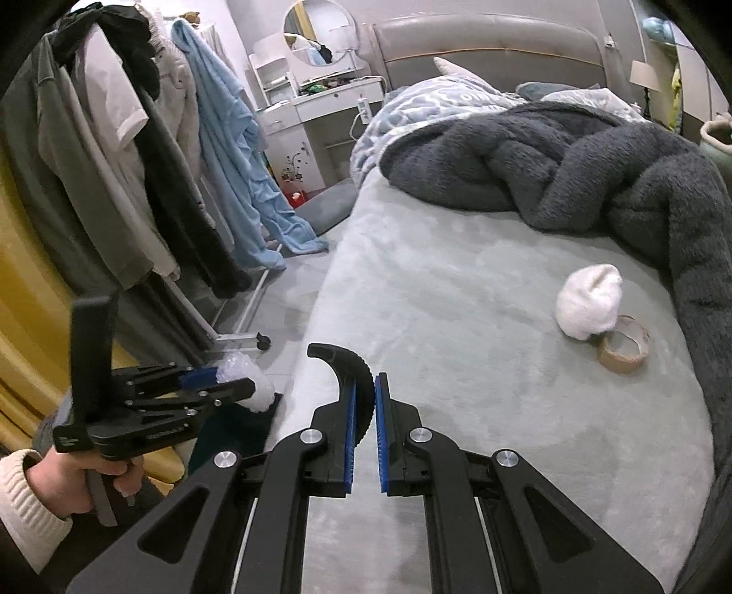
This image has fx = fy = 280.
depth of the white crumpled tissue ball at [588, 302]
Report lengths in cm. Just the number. 16
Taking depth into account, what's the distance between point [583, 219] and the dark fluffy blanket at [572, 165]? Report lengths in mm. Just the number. 66
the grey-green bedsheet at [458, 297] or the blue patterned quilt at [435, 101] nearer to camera grey-green bedsheet
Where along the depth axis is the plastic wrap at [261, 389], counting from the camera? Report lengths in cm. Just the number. 22
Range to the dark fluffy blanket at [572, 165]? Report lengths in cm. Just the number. 23
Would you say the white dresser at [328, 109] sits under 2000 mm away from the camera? Yes
